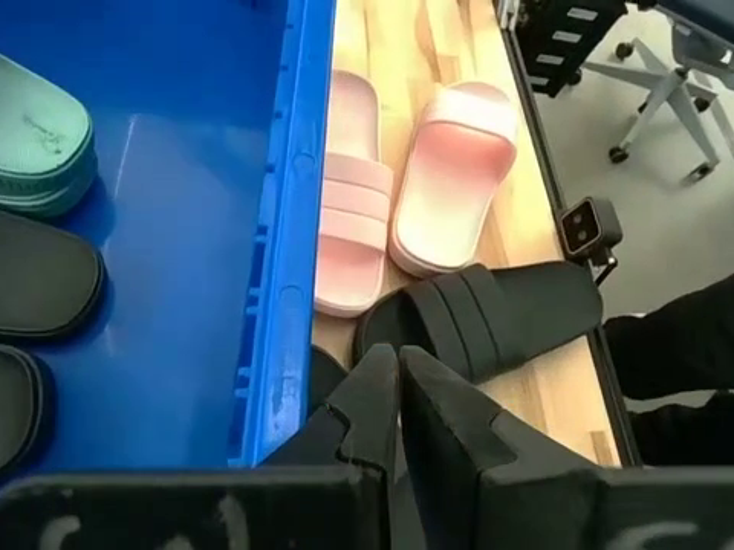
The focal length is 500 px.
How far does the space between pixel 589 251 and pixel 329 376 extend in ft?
0.897

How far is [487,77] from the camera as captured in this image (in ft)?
1.910

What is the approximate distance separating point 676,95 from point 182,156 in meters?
2.165

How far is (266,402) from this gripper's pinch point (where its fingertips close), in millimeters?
79

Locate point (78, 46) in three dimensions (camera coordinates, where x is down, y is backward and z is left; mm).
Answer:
(-209, -443, 264)

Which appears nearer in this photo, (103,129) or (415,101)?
(103,129)

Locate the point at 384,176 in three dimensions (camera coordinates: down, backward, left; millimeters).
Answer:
(-83, -421, -14)

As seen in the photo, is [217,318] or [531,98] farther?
[531,98]

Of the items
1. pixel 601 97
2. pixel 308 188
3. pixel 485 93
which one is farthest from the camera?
pixel 601 97

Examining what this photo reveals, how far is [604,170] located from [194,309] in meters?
1.872

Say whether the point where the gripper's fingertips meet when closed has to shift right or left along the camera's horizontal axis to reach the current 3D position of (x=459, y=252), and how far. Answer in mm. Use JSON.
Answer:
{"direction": "right", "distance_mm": 72}

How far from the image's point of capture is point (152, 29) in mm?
469

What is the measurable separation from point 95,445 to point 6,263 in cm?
13.6

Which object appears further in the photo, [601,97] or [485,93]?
[601,97]

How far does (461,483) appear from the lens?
2.56 inches

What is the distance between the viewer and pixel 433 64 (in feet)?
1.865

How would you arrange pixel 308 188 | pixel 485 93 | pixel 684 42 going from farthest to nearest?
pixel 684 42
pixel 485 93
pixel 308 188

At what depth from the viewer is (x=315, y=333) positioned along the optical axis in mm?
392

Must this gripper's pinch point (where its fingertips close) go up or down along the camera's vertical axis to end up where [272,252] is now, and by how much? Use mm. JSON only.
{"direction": "up", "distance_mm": 29}

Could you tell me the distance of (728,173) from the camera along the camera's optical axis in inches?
81.32

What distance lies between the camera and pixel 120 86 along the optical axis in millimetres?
435

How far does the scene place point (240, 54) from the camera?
1.587ft

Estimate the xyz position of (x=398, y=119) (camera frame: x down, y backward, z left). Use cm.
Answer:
(-16.1, -51.8, -3.2)

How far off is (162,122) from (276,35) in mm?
160

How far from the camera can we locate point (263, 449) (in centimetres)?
16.5

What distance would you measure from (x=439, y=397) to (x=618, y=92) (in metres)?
2.411

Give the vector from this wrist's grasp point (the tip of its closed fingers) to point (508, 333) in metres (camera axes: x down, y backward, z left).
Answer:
(0.024, -0.267, -0.099)
